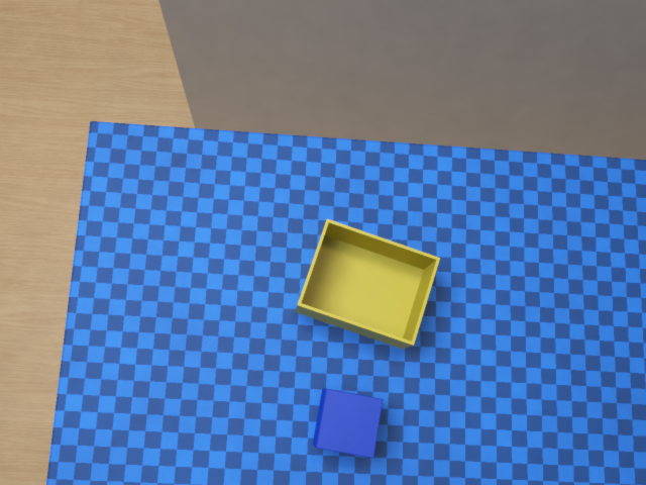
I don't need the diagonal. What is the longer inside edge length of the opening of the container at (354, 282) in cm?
Roughly 8.7cm.

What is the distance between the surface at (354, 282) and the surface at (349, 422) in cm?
Roughly 11.7cm.

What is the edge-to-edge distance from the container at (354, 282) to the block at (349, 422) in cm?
Roughly 4.4cm.

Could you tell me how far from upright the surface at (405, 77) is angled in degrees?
Roughly 0°.

